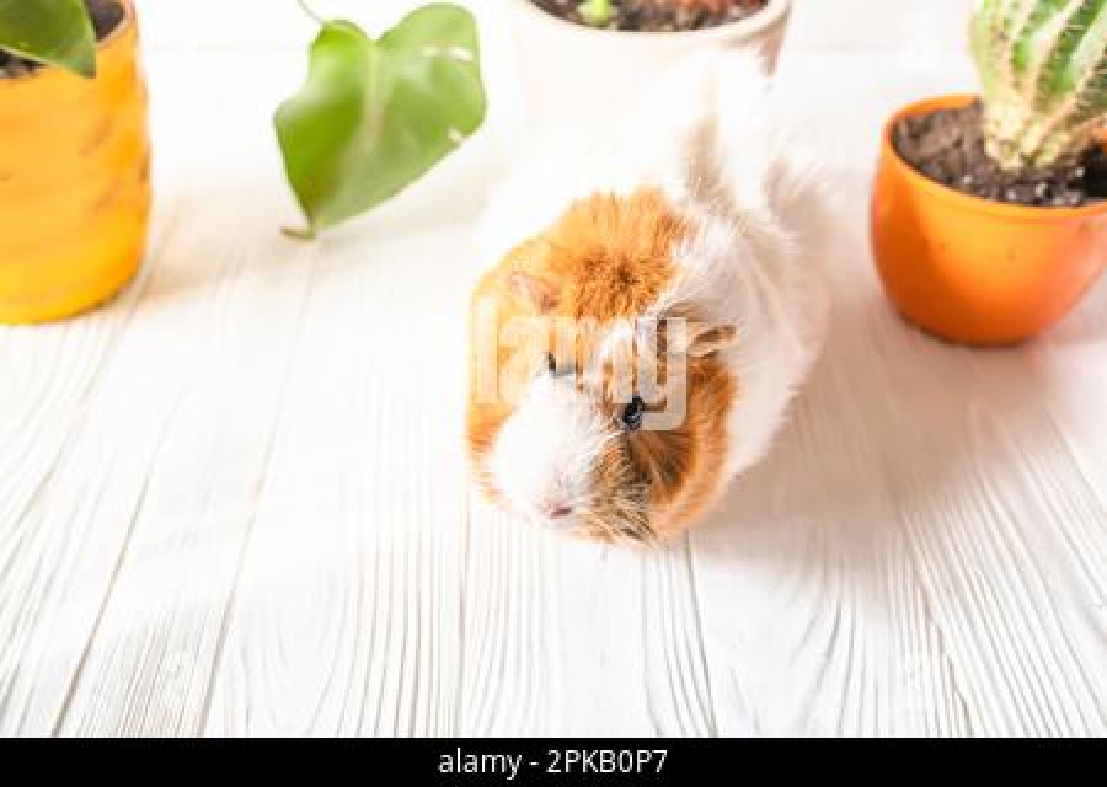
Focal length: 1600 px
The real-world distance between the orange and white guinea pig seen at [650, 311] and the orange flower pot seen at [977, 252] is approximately 205 millimeters.
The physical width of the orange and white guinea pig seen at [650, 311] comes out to 126 millimeters.
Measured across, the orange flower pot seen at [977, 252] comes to 106 millimeters.
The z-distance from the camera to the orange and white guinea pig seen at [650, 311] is 571 millimeters.
